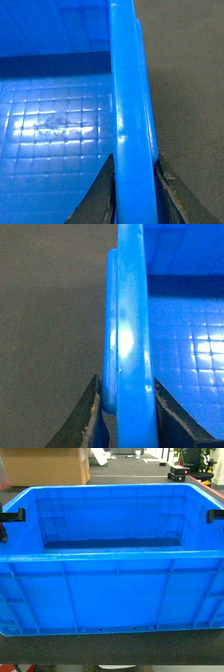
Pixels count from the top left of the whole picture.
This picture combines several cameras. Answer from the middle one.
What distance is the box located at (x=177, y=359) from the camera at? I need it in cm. 24.2 centimetres
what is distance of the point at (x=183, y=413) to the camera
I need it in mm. 70 millimetres
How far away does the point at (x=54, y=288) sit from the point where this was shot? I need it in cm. 30.2 centimetres
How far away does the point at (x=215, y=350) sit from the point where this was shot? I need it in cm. 24.8 centimetres
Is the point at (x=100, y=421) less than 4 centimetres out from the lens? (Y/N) N
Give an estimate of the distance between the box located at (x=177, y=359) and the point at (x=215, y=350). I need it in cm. 5.2 centimetres
